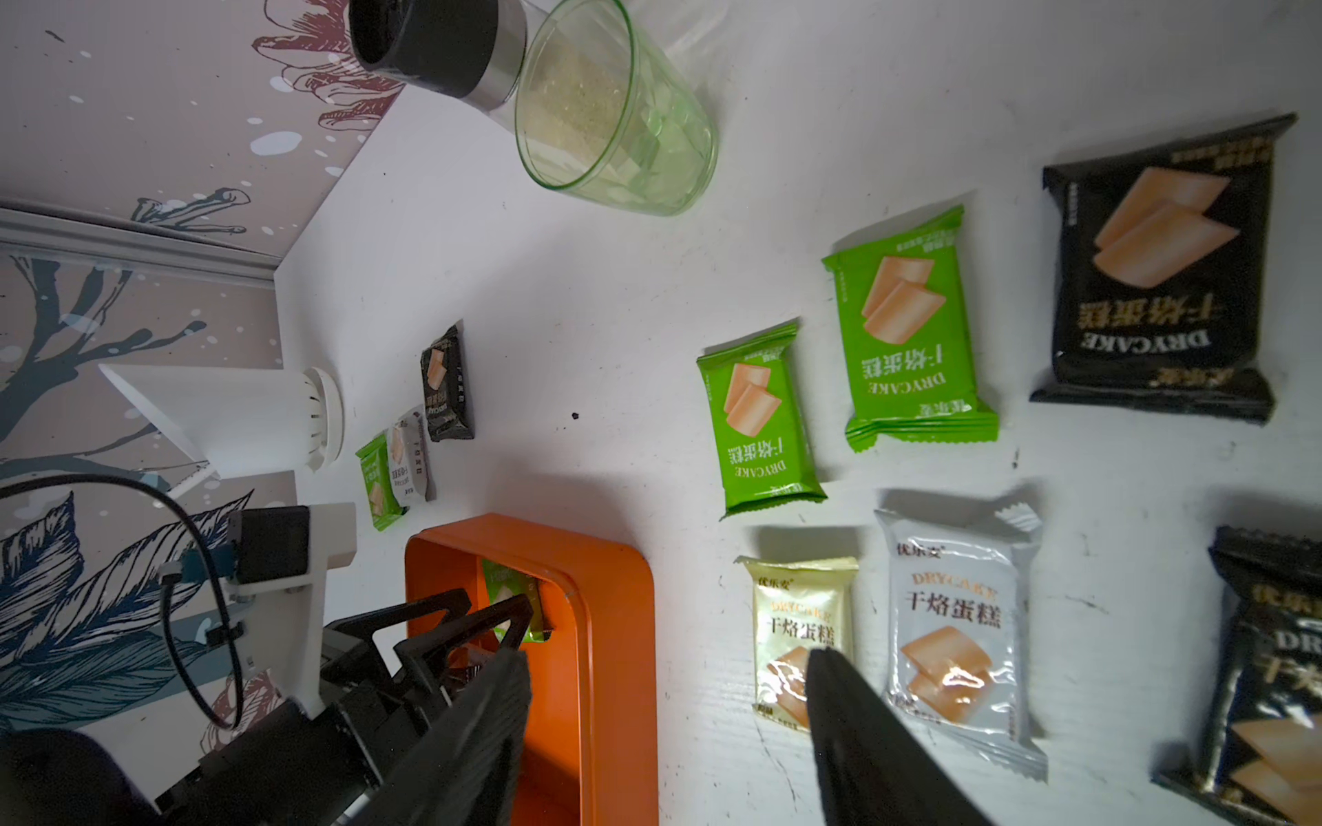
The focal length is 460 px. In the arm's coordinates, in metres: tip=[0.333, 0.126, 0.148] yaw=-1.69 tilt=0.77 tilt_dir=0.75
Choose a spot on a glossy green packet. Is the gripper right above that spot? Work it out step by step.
Glossy green packet: at (897, 277)
Going straight down, the gripper lands at: (850, 533)
Offset right in the picture ≈ 0.021 m
Offset up in the picture ≈ 0.100 m
Picture right, in the arm's axes = (cos(yaw), sin(yaw)) = (cos(-1.69), sin(-1.69)) = (-0.119, -0.993)
Picture up, in the arm's axes = (-sin(yaw), cos(yaw)) = (0.993, -0.119)
Move = offset right * picture right + offset up * picture up = 0.021 * (-0.119, -0.993) + 0.100 * (0.993, -0.119) = (0.097, -0.033) m
New position = tip + move = (0.333, 0.126) + (0.097, -0.033) = (0.430, 0.093) m
Length of the move = sqrt(0.097^2 + (-0.033)^2) = 0.102 m
Lined up (within 0.02 m)? 0.102 >= 0.02, so no
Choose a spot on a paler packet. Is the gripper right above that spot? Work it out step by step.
Paler packet: at (957, 569)
Going straight down, the gripper lands at: (850, 533)
Offset right in the picture ≈ 0.042 m
Offset up in the picture ≈ -0.003 m
Picture right, in the arm's axes = (cos(yaw), sin(yaw)) = (cos(-1.69), sin(-1.69)) = (-0.119, -0.993)
Picture up, in the arm's axes = (-sin(yaw), cos(yaw)) = (0.993, -0.119)
Move = offset right * picture right + offset up * picture up = 0.042 * (-0.119, -0.993) + (-0.003) * (0.993, -0.119) = (-0.008, -0.041) m
New position = tip + move = (0.333, 0.126) + (-0.008, -0.041) = (0.325, 0.085) m
Length of the move = sqrt((-0.008)^2 + (-0.041)^2) = 0.042 m
Lined up (within 0.02 m)? 0.042 >= 0.02, so no
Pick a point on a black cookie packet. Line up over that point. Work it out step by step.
Black cookie packet: at (1163, 210)
Going straight down, the gripper lands at: (850, 533)
Offset right in the picture ≈ 0.094 m
Offset up in the picture ≈ 0.107 m
Picture right, in the arm's axes = (cos(yaw), sin(yaw)) = (cos(-1.69), sin(-1.69)) = (-0.119, -0.993)
Picture up, in the arm's axes = (-sin(yaw), cos(yaw)) = (0.993, -0.119)
Move = offset right * picture right + offset up * picture up = 0.094 * (-0.119, -0.993) + 0.107 * (0.993, -0.119) = (0.095, -0.106) m
New position = tip + move = (0.333, 0.126) + (0.095, -0.106) = (0.428, 0.020) m
Length of the move = sqrt(0.095^2 + (-0.106)^2) = 0.142 m
Lined up before moving (within 0.02 m)? 0.142 >= 0.02, so no
